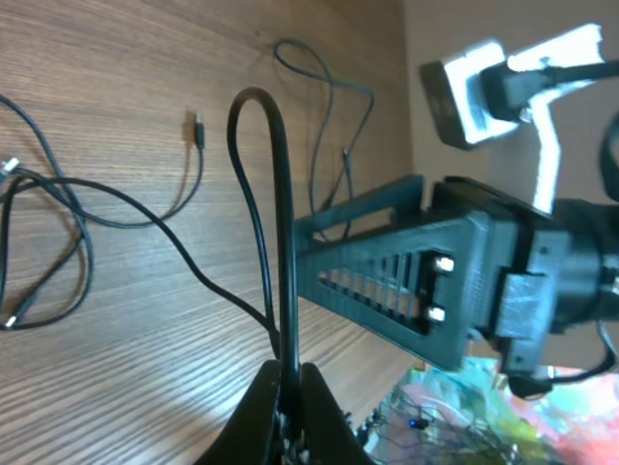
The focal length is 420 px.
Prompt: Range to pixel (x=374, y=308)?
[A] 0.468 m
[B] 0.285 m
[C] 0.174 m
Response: C

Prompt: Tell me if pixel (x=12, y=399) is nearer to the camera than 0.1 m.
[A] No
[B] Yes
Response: A

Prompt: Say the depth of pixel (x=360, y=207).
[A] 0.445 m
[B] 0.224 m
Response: B

